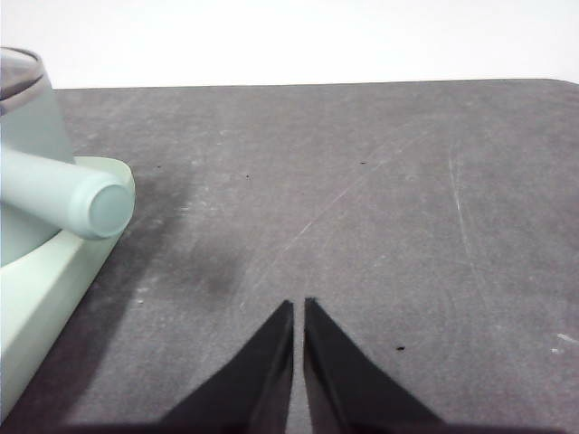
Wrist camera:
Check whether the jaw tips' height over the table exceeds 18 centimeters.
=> No
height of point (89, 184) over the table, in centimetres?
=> 12.0 centimeters
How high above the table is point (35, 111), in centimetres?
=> 12.7 centimeters
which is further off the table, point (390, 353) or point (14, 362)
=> Point (14, 362)
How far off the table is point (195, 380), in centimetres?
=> 0.0 centimeters
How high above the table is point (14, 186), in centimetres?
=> 11.0 centimeters
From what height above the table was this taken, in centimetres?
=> 20.7 centimeters
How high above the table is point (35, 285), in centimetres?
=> 5.3 centimeters
